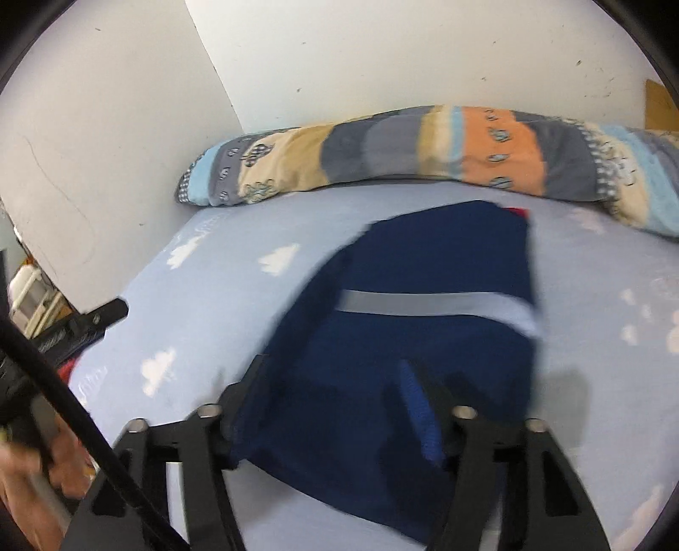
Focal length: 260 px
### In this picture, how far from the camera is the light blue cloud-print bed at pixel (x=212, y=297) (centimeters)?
44.2cm

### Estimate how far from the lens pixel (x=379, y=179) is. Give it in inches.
21.3in

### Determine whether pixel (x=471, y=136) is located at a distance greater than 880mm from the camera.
No

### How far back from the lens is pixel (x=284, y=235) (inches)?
20.2in

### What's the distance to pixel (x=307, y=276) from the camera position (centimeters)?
40.0cm

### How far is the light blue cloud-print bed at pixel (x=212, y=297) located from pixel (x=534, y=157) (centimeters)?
66.1cm

